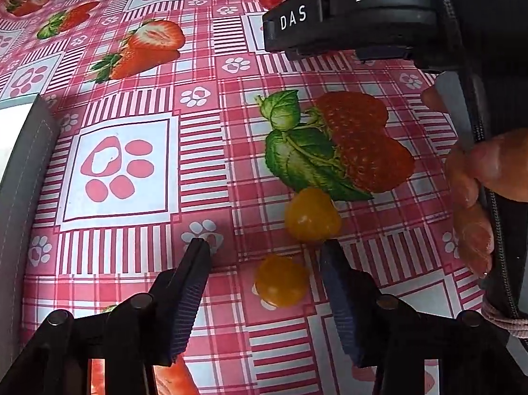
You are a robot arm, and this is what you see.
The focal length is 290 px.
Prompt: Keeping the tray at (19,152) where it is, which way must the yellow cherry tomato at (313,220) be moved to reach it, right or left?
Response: left

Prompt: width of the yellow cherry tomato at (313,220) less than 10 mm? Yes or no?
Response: no

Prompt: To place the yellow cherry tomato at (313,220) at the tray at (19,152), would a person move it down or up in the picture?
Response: up

